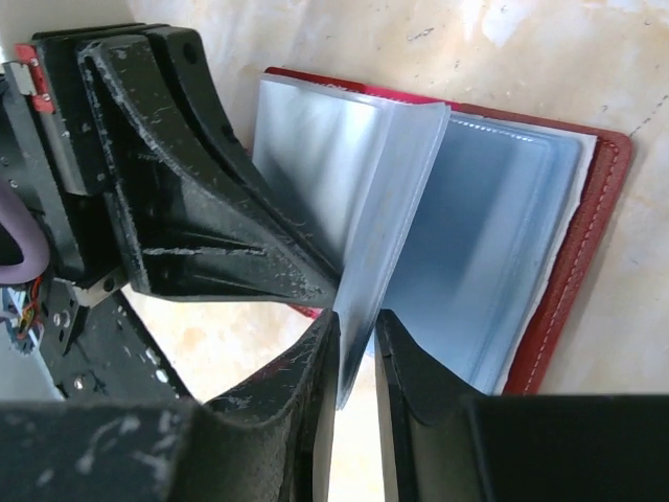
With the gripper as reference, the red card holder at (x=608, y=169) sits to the right.
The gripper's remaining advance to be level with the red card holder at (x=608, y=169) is 2.5 centimeters.
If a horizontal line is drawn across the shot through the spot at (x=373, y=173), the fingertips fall below it.
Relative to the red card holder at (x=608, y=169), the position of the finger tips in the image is lower.
